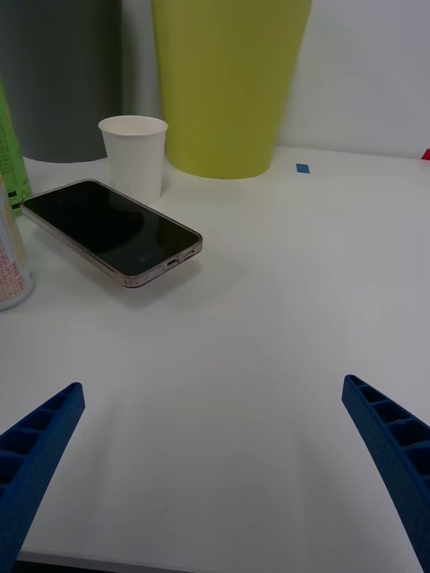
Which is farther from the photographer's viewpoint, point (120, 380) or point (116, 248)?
point (116, 248)

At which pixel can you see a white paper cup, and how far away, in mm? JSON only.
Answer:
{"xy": [134, 153], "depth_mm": 359}

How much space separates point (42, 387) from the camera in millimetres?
213

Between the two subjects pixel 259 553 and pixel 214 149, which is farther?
pixel 214 149

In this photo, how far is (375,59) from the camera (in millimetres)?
526

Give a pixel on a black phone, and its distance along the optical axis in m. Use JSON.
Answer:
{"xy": [111, 230], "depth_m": 0.286}

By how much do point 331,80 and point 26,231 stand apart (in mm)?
503

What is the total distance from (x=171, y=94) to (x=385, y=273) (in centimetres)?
33.0

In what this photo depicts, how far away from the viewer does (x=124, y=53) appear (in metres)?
0.541

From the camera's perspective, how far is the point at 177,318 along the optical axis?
268mm

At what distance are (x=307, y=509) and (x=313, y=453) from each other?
0.030 metres

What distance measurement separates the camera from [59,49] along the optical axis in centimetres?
40.3

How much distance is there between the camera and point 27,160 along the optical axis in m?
0.489

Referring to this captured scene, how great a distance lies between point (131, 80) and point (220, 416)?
1.858 ft

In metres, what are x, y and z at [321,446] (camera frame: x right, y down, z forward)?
(0.060, 0.090, 0.197)

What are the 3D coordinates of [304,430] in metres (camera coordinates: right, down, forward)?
(0.053, 0.083, 0.204)

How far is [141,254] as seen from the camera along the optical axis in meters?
0.262

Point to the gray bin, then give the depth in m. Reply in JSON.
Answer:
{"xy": [64, 77], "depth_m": 0.424}

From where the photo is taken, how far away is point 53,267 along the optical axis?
0.306 metres

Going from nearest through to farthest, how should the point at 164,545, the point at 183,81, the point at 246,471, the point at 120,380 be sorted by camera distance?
the point at 164,545
the point at 246,471
the point at 120,380
the point at 183,81

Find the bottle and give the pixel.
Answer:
(10, 151)
